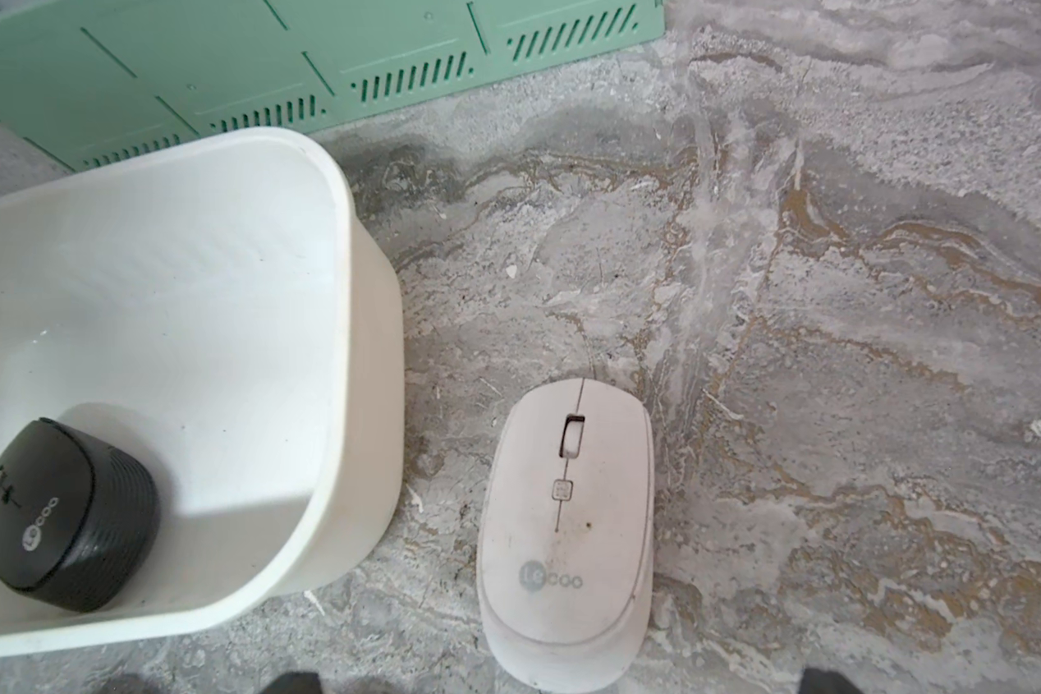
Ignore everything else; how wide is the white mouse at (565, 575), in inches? Roughly 2.3 in.
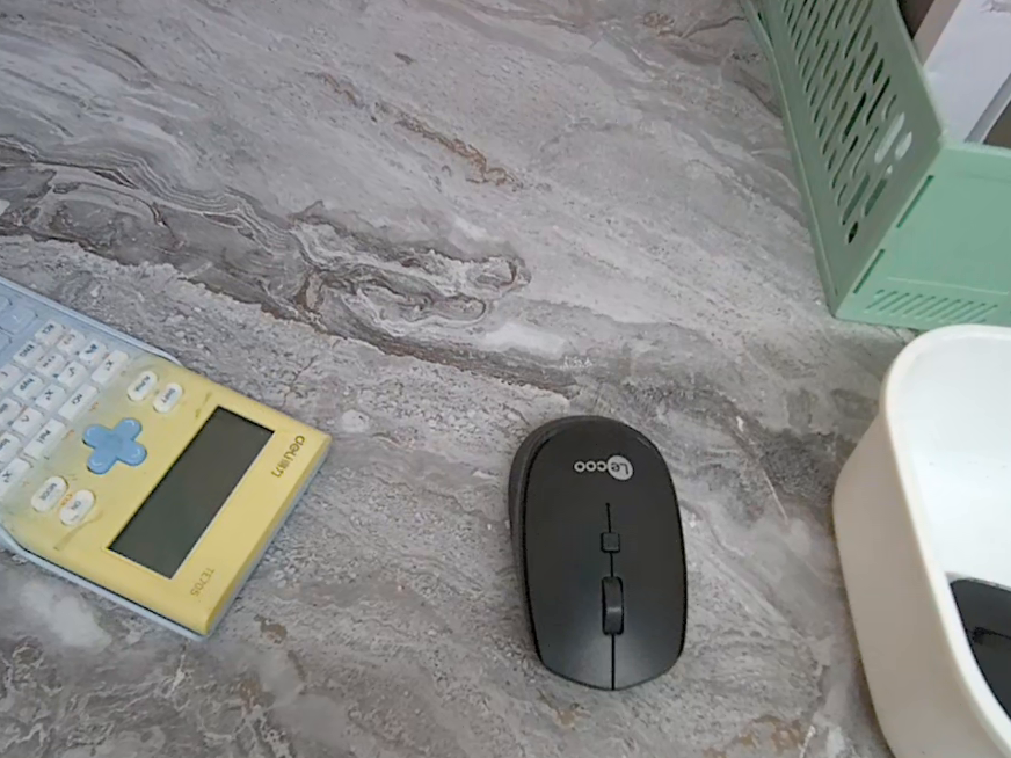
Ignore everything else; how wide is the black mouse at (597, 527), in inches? Roughly 2.2 in.
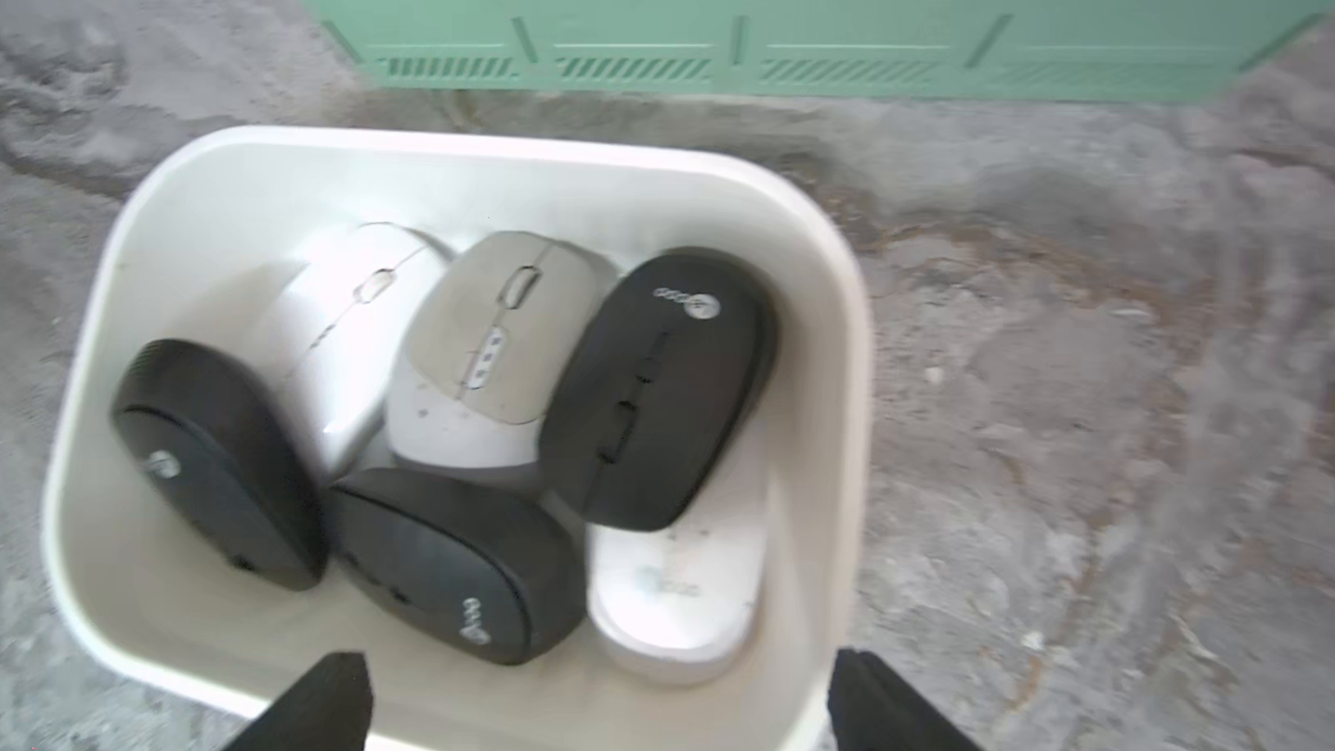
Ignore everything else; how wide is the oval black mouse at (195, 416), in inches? Roughly 1.8 in.
